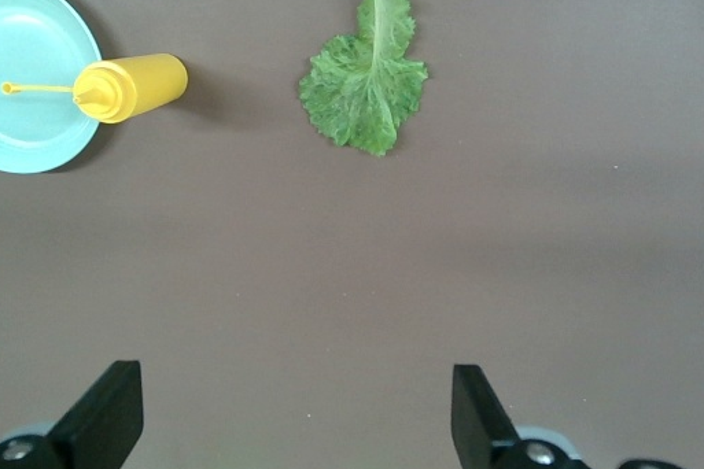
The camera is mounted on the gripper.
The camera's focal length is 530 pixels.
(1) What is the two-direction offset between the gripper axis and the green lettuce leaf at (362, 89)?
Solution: You'd move 4.0 centimeters to the right and 11.1 centimeters up.
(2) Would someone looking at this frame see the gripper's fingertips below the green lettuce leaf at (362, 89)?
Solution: Yes.
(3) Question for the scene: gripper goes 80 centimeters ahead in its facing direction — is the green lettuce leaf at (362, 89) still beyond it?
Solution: No.
